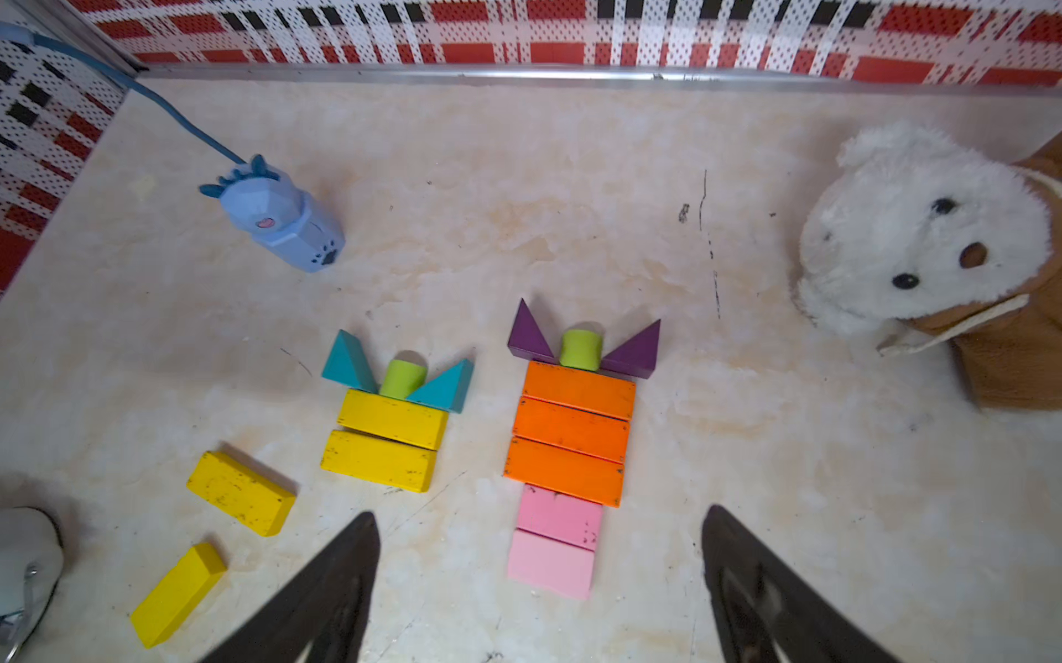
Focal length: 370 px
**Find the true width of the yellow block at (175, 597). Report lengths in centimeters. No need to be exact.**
3 centimetres

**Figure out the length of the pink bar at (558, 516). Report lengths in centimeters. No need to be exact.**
6 centimetres

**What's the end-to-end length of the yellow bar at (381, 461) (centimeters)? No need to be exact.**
9 centimetres

